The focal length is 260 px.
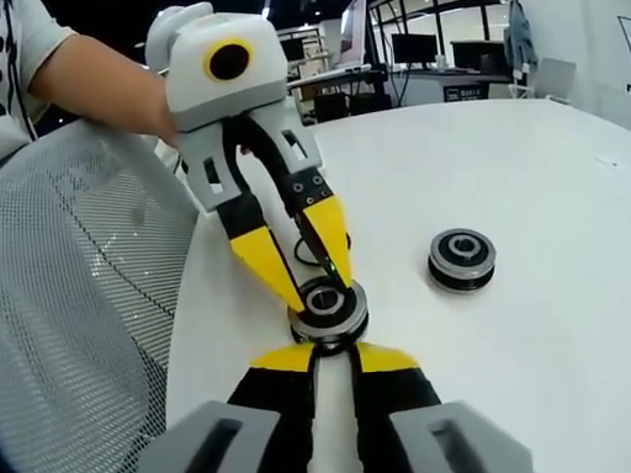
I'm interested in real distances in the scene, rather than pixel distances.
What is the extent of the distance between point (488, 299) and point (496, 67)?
8.392 feet

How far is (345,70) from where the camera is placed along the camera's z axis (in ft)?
1.913

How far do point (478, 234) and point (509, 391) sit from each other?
0.318 feet

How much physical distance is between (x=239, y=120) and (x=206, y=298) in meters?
0.128

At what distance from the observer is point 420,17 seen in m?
2.797

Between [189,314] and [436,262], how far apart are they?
0.547ft

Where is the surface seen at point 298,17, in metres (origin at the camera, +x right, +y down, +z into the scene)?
(-0.361, -3.979, 3.540)

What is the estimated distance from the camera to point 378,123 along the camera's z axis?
0.482 m

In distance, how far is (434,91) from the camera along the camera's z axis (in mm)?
1704

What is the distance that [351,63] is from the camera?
0.639m

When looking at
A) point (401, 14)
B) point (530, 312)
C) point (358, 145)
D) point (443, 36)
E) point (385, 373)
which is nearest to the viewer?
point (385, 373)

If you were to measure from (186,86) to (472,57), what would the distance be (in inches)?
127.93

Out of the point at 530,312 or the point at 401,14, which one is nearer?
the point at 530,312

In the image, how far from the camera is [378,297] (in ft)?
0.484

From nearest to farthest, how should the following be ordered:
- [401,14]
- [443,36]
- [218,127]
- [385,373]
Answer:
[385,373] → [218,127] → [443,36] → [401,14]

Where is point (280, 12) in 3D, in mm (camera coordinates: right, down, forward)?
(-666, -3830, 3253)

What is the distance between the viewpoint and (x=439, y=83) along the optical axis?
1.599m

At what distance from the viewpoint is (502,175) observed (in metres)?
0.228

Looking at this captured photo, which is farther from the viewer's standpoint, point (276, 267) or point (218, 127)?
point (218, 127)

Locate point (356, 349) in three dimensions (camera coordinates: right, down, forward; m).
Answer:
(0.017, 0.049, 0.105)

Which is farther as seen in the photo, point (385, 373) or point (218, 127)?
point (218, 127)

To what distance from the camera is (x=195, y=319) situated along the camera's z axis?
16.2 cm

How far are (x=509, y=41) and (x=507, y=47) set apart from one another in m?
0.083
